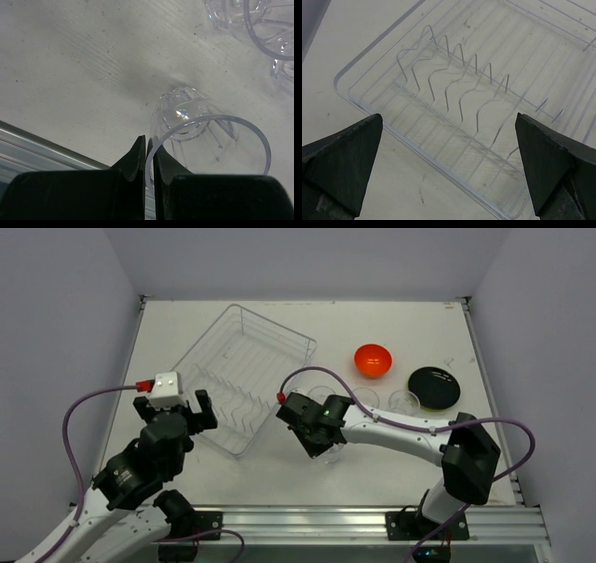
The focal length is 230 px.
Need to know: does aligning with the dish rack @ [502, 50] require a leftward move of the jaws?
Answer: Nope
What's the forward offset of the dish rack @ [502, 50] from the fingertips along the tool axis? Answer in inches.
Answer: 11.4in
